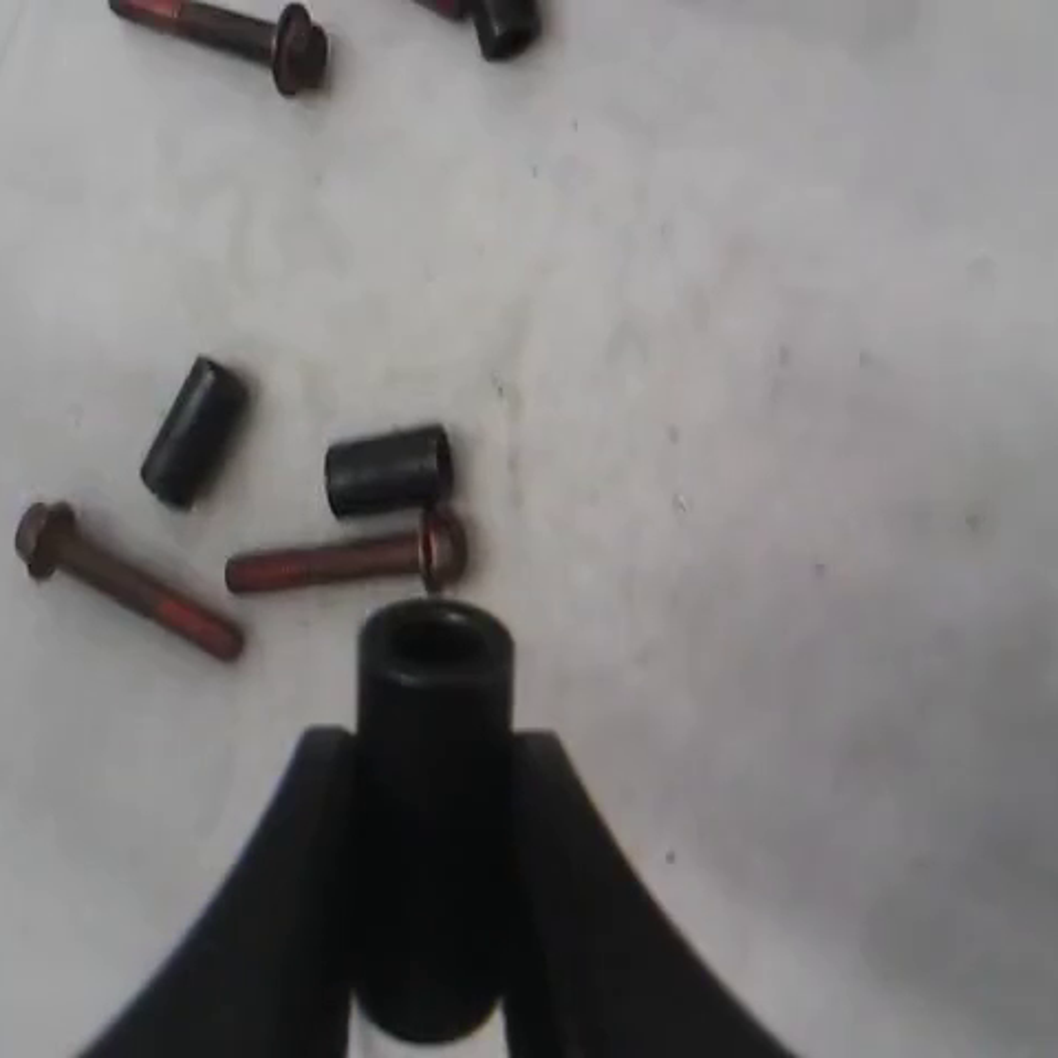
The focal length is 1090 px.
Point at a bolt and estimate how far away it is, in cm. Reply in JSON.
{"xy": [51, 545], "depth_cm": 30.2}
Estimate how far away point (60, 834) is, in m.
0.32
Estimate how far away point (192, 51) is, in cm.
29.4
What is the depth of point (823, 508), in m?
0.25
